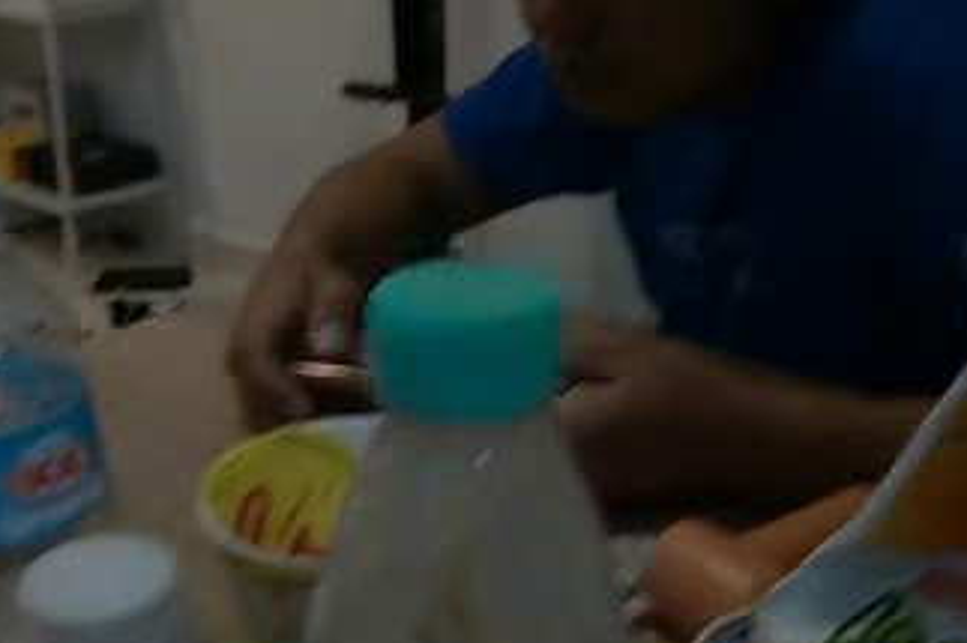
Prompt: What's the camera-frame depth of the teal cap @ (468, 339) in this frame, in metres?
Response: 0.180 m

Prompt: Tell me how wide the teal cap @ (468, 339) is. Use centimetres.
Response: 2.9 cm

